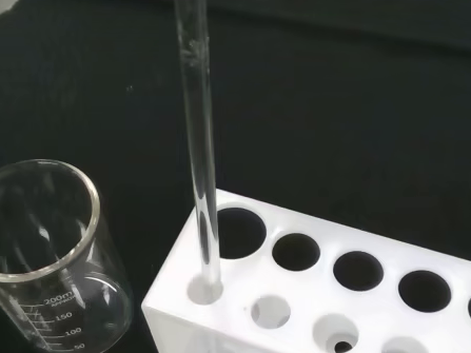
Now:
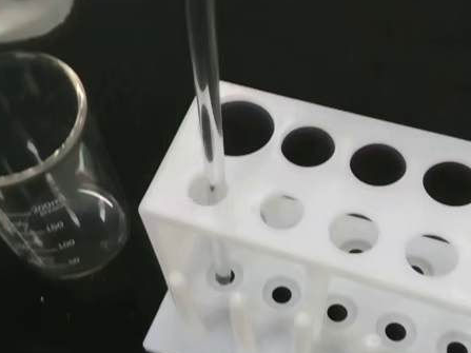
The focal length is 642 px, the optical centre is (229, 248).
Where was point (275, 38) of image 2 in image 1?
[273, 142]
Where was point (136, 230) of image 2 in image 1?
[139, 319]
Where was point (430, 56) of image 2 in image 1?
[414, 163]
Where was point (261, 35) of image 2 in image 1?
[261, 139]
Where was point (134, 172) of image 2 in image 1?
[139, 262]
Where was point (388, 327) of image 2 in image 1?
out of view
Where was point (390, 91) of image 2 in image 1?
[377, 193]
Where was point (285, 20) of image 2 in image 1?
[282, 126]
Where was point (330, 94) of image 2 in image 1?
[322, 194]
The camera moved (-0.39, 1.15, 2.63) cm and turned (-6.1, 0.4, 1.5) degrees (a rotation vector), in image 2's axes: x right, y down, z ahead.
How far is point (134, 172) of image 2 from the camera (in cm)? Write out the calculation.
Match in image 1: (139, 262)
Lens distortion: small
With the camera's turn undone = (139, 262) rotated by (6.1, -0.4, -1.5) degrees = (134, 196)
Disparity in y = 196 − 172 = 24 px
Pixels from centre = 196 − 248 = -52 px
Depth = (focal length × move down − pixels from centre × move ahead) ÷ disparity = (642 × 1.15 − (-52) × 2.63) ÷ 24 = (738.3 − (-136.76)) ÷ 24 = 875.06 ÷ 24 = 36.5 cm
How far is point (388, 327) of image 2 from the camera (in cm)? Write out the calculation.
Match in image 1: out of view, so can't triangulate
Estimated depth ≈ 30.8 cm
